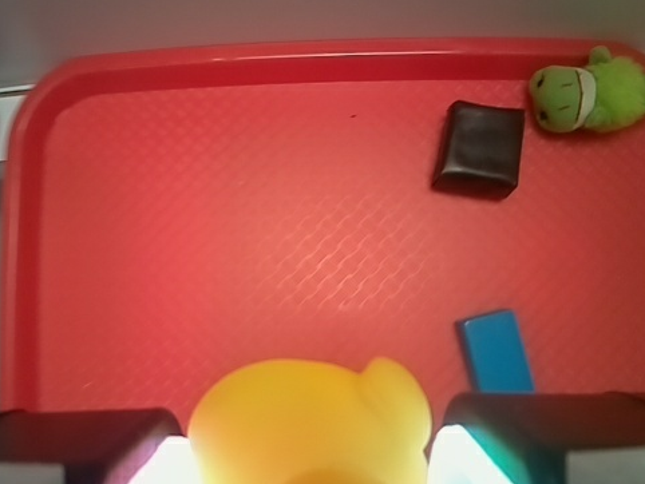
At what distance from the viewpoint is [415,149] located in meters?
0.263

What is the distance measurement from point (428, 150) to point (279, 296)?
0.121 m

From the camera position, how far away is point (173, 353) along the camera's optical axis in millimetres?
247

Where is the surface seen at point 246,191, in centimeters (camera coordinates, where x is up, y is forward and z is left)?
(3.0, 26.0, 4.4)

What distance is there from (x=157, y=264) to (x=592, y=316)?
251 millimetres

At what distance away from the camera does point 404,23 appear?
246 millimetres

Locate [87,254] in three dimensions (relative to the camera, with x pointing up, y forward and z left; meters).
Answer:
(-0.007, 0.256, 0.141)

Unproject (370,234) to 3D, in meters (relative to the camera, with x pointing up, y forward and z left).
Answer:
(0.004, 0.256, -0.027)

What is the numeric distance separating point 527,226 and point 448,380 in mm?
98

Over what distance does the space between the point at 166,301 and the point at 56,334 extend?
7.2 centimetres

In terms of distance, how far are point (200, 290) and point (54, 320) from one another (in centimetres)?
9.3

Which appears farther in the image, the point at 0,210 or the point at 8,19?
the point at 0,210

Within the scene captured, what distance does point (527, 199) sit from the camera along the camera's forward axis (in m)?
0.258

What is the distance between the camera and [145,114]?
0.875ft

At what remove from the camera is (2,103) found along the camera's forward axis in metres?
0.276

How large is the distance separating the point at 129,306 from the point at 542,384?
241mm

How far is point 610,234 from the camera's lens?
254 millimetres

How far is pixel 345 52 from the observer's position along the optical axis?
0.256m

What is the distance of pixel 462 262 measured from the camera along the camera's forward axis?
0.830 feet
